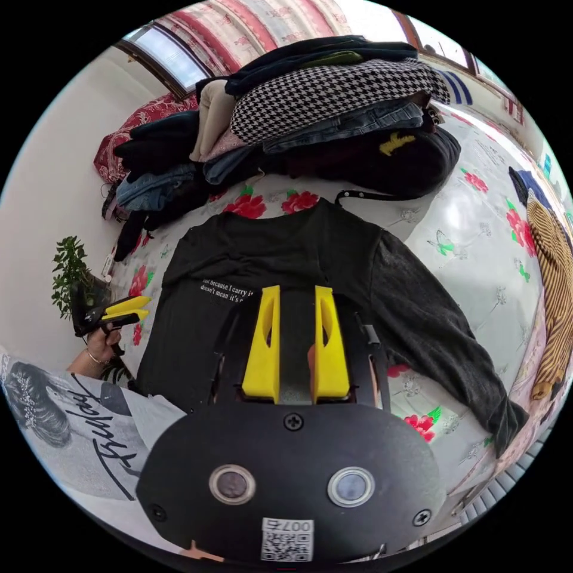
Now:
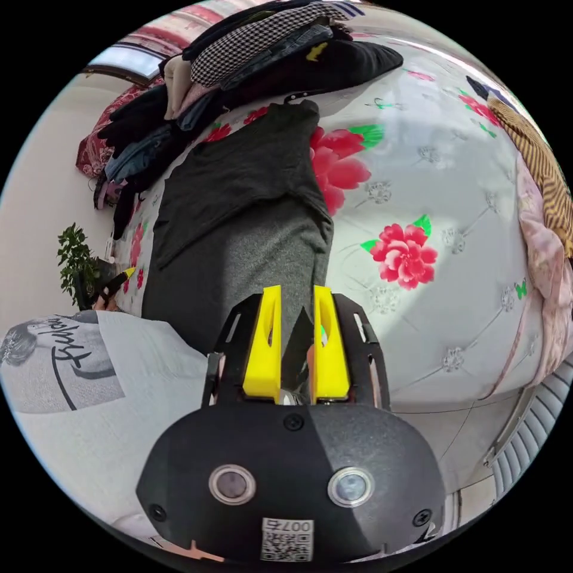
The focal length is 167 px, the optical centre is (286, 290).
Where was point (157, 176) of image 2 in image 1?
[171, 220]
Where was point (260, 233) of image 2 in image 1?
[292, 392]
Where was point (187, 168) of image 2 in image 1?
[207, 240]
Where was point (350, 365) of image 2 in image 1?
on the gripper
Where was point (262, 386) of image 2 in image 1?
on the gripper
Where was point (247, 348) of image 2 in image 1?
on the gripper
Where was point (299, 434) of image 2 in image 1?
on the gripper
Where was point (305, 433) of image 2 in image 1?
on the gripper
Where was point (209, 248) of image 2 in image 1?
hidden
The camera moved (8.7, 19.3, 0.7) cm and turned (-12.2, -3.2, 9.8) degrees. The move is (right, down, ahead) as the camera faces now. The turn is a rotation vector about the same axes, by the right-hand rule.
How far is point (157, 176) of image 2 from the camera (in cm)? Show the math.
In image 1: (171, 220)
Lens distortion: too large to triangulate
Depth ≈ 51.6 cm
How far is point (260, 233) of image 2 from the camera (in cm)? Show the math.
In image 1: (292, 392)
Lens distortion: too large to triangulate
Depth ≈ 25.6 cm
